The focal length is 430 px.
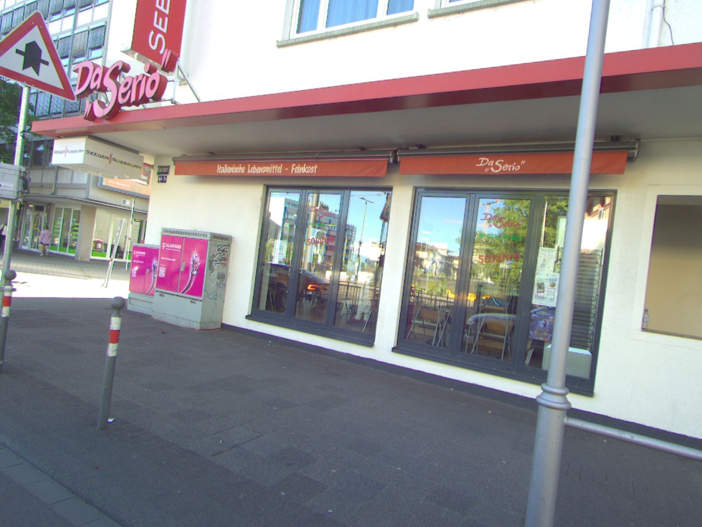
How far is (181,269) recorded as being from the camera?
8291 millimetres

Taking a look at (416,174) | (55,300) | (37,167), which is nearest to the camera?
(416,174)

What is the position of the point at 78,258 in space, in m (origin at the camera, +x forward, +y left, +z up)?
(25.13, 15.26, 0.24)

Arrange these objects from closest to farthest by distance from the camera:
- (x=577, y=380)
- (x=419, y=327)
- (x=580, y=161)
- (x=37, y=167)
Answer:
(x=580, y=161) < (x=577, y=380) < (x=419, y=327) < (x=37, y=167)

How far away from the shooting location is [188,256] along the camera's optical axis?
26.9ft

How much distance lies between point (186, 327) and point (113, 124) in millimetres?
3620

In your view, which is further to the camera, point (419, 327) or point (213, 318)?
point (213, 318)

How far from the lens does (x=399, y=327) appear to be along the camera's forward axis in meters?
6.40

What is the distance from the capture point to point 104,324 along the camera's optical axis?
25.1ft

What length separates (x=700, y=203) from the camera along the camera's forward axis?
4824mm

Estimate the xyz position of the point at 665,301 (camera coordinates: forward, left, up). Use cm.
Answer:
(628, -474, -54)

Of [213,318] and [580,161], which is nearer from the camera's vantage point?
[580,161]

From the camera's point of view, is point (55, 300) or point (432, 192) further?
point (55, 300)

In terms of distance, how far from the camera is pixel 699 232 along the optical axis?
20.1ft

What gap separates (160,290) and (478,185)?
20.4 ft

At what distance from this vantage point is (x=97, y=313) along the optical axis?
868 centimetres

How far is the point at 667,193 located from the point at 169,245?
8.02 metres

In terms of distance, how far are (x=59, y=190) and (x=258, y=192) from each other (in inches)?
986

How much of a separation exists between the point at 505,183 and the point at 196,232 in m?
6.10

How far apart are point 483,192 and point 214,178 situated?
5394 mm

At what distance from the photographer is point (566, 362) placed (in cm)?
526

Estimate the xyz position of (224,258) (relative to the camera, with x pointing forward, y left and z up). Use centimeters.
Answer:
(827, 236, 9)

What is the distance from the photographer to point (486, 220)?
590 cm
